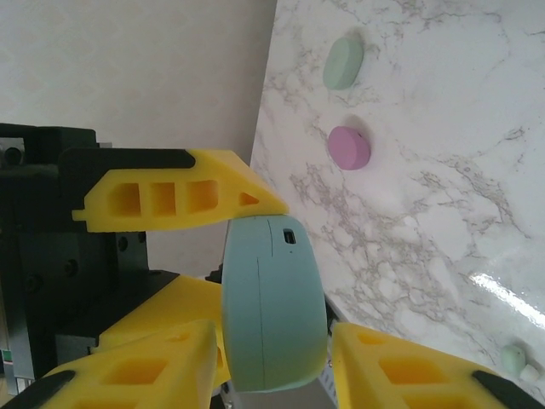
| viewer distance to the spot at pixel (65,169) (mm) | 94 |
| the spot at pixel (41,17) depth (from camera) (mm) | 492 |
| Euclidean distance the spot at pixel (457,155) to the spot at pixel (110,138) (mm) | 566 |
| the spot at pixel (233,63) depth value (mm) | 653 |
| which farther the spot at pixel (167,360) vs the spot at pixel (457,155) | spot at pixel (457,155) |
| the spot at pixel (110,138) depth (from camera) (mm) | 608 |
